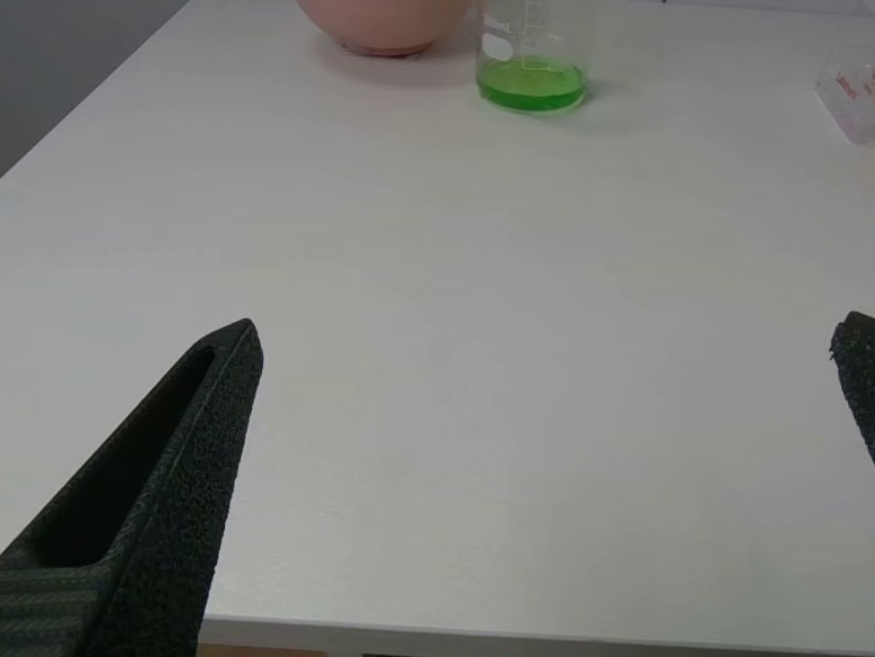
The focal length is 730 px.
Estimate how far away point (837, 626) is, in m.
0.23
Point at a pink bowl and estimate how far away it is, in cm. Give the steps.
Pixel: (389, 7)
Opposite edges: (303, 10), (467, 10)
Span in pixels = 467 - 303 = 164 px
Actual span ≈ 11.3 cm
Depth = focal length · actual span / span in pixels = 730 · 11.3 / 164 = 50.3 cm
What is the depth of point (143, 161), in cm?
40.1
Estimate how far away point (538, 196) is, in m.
0.40
